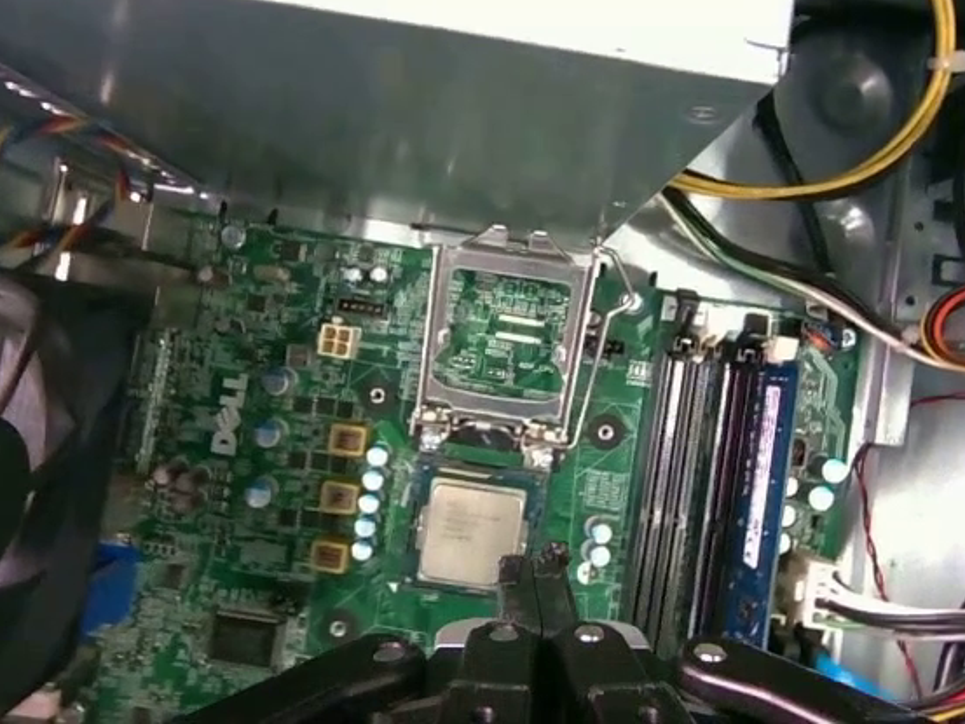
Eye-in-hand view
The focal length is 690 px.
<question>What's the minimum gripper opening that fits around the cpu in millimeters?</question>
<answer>About 34mm, judging by the image.</answer>
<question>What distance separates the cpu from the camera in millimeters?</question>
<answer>Depth: 218mm.</answer>
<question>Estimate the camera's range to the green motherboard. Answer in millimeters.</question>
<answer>Estimated at 223mm.</answer>
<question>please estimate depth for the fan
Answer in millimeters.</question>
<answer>It's 134mm away.</answer>
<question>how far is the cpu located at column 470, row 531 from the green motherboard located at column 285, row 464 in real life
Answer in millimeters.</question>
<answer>Looks like 63mm.</answer>
